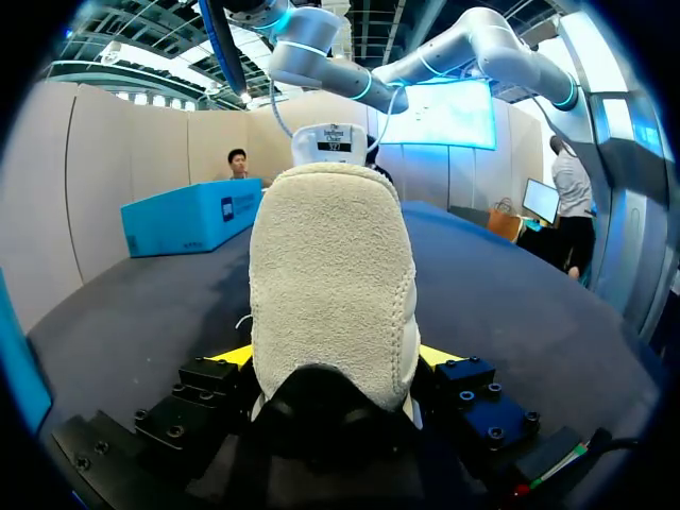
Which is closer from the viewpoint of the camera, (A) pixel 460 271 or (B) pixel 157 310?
(B) pixel 157 310

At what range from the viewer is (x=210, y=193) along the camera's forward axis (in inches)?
15.70

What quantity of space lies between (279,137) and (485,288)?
2.614 m

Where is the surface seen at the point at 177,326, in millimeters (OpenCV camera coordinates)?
(-162, 67, 178)

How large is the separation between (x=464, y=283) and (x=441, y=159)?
77.97 inches

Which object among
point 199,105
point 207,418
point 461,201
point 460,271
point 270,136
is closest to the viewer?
point 207,418

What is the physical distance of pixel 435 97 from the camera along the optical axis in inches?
54.73

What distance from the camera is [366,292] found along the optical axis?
0.215ft

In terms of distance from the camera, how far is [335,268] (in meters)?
0.065

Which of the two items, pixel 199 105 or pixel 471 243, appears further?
pixel 199 105

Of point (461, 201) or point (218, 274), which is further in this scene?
point (461, 201)

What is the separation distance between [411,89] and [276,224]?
2.091 meters

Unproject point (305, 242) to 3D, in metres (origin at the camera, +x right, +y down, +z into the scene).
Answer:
(-0.009, -0.005, 0.064)

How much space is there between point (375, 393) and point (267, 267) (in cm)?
5.5

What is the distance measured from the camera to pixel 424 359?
3.59 inches

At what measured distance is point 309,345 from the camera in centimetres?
6.6

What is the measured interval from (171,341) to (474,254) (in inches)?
16.96

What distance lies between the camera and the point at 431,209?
29.84 inches

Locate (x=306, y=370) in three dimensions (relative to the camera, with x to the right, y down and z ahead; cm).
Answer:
(-1.0, 3.4, 6.3)

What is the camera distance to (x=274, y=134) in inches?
88.27

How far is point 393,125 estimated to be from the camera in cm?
163.3

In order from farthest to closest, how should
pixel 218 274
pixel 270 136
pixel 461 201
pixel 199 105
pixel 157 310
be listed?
1. pixel 199 105
2. pixel 270 136
3. pixel 461 201
4. pixel 218 274
5. pixel 157 310

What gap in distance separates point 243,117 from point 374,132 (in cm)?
160.7
